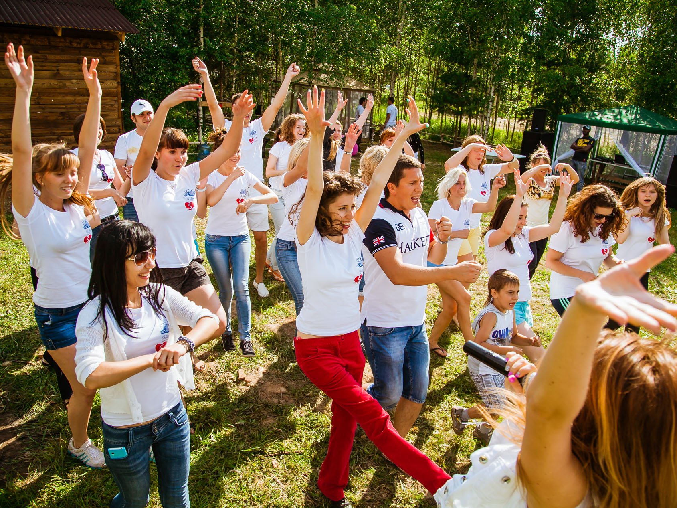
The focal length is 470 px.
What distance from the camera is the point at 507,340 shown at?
3.79 meters

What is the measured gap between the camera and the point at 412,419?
129 inches

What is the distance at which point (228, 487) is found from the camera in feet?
10.3

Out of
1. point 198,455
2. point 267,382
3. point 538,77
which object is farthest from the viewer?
point 538,77

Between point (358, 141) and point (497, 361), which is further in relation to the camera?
point (358, 141)

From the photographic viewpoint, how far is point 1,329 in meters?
4.79

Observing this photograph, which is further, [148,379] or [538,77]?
[538,77]

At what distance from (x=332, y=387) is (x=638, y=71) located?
820 inches

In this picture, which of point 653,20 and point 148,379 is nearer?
point 148,379

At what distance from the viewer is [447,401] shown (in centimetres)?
421

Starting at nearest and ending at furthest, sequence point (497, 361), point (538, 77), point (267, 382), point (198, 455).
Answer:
point (497, 361)
point (198, 455)
point (267, 382)
point (538, 77)

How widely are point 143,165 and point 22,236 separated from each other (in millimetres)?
879

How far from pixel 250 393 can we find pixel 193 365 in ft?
2.31

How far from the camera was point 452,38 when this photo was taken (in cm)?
1822

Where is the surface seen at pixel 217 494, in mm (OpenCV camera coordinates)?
(-784, 1567, 3064)

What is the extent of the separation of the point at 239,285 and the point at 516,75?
15.9 m

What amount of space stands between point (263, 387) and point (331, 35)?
525 inches

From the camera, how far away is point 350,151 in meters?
4.63

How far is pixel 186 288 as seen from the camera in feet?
11.8

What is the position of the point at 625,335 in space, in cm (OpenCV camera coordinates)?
(81, 23, 133)

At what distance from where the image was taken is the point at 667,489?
46.5 inches

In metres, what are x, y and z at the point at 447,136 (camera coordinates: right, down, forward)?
(5.11, -5.52, 22.05)

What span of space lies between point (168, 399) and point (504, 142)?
23063 mm
